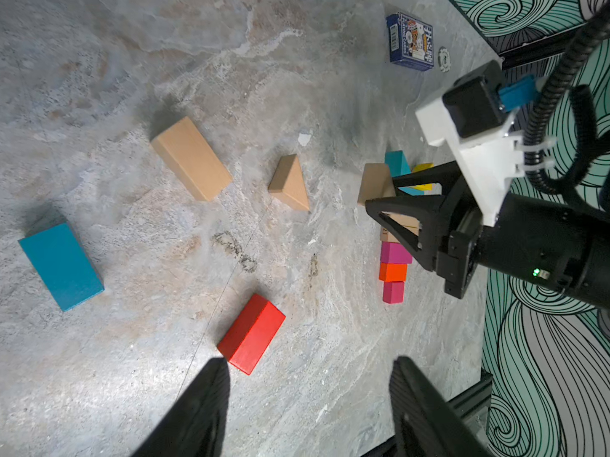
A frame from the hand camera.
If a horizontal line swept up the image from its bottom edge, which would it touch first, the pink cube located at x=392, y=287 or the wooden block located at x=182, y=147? The pink cube
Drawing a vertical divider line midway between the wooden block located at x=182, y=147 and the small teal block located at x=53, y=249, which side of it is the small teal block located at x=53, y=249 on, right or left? Left
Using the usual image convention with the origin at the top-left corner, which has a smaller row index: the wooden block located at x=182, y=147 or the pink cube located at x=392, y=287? The wooden block
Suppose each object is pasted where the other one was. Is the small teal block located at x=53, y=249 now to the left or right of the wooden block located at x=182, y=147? Right
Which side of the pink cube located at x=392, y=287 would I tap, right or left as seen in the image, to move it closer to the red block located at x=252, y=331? Right
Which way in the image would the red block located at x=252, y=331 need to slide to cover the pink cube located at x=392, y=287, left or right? Right
